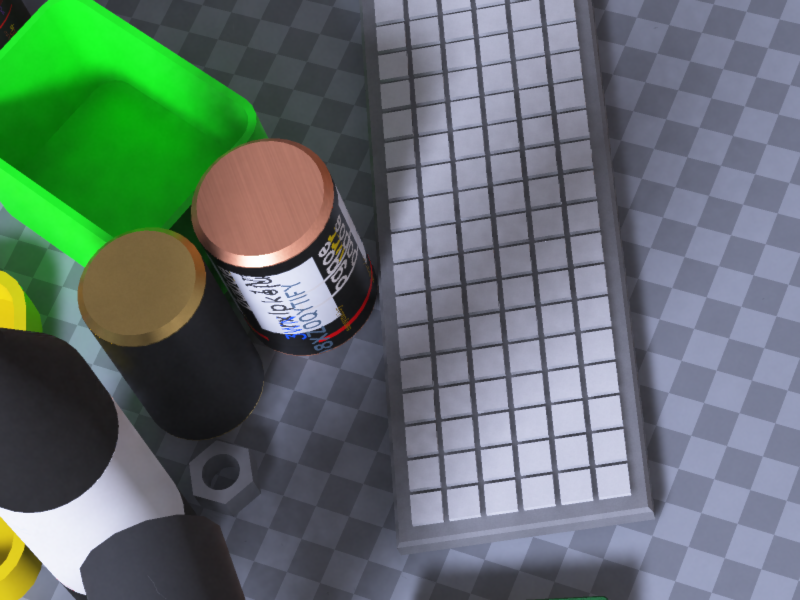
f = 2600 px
Any idea how far the bin at [107, 129] is from point [137, 61] (feet)? Tell me briefly. Answer: Looks like 0.2ft.
The nut at [220, 461] — depth (feet)? Tell me briefly. Answer: Maybe 4.4ft.
Figure out the depth difference between the bin at [107, 129] and the closer can at [171, 333]
Answer in feet. Tell me briefly. Answer: My estimate is 0.7ft.
Tell me how far into the scene point [21, 104] sits, measured from the camera. Answer in feet. Tell me briefly. Answer: It's about 4.7ft away.
